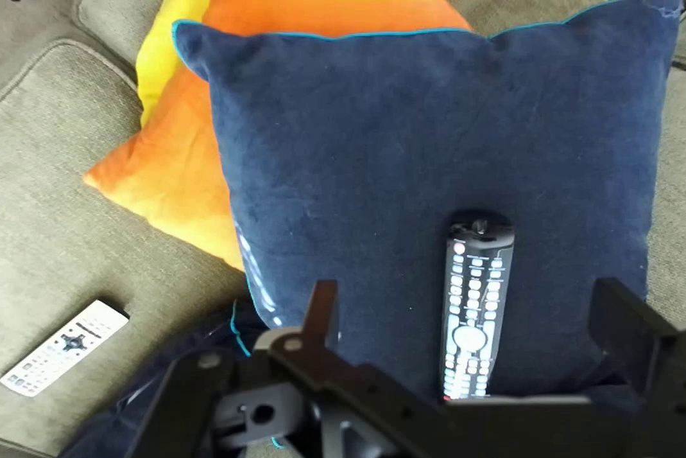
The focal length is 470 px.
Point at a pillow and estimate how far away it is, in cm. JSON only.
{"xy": [388, 130], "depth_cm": 35.0}
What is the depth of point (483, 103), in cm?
35.7
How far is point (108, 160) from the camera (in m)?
0.504
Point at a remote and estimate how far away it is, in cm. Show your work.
Pixel: (68, 345)
Endpoints: (52, 335), (75, 363)
Size in pixels = √((75 - 52)² + (363 - 335)²) = 36 px
True size ≈ 5.3 cm
Distance from the camera = focal length × true size / size in pixels = 470 × 5.3 / 36 = 69.2 cm
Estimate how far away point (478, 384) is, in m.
0.409
